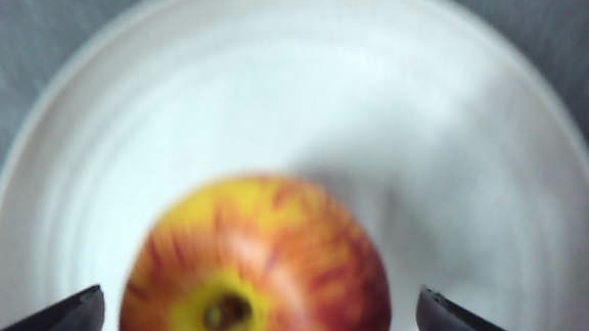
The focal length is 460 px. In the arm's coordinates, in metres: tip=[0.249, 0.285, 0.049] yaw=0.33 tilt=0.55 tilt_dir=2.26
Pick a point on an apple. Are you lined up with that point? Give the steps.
Apple: at (256, 308)
Where the gripper would land: (269, 297)
Gap right in the image: about 0.003 m
Gap up in the image: about -0.001 m
Image right, in the arm's axes = (cos(yaw), sin(yaw)) = (cos(0.33), sin(0.33)) = (0.946, 0.324)
Image up, in the arm's axes = (-sin(yaw), cos(yaw)) = (-0.324, 0.946)
Move = gap right * image right + gap up * image up = 0.003 * (0.946, 0.324) + (-0.001) * (-0.324, 0.946) = (0.003, 0.000) m
Target = tip + move = (0.249, 0.285) + (0.003, 0.000) = (0.252, 0.285) m
Length of the move = sqrt(0.003^2 + 0.000^2) = 0.003 m
Lined up (within 0.02 m)? 0.003 < 0.02, so yes
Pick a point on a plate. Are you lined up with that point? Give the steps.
Plate: at (241, 88)
Where the gripper would land: (269, 297)
Gap right in the image: about -0.015 m
Gap up in the image: about 0.073 m
Image right, in the arm's axes = (cos(yaw), sin(yaw)) = (cos(0.33), sin(0.33)) = (0.946, 0.324)
Image up, in the arm's axes = (-sin(yaw), cos(yaw)) = (-0.324, 0.946)
Move = gap right * image right + gap up * image up = -0.015 * (0.946, 0.324) + 0.073 * (-0.324, 0.946) = (-0.038, 0.064) m
Target = tip + move = (0.249, 0.285) + (-0.038, 0.064) = (0.211, 0.349) m
Length of the move = sqrt((-0.038)^2 + 0.064^2) = 0.074 m
Lined up (within 0.02 m)? 0.074 >= 0.02, so no
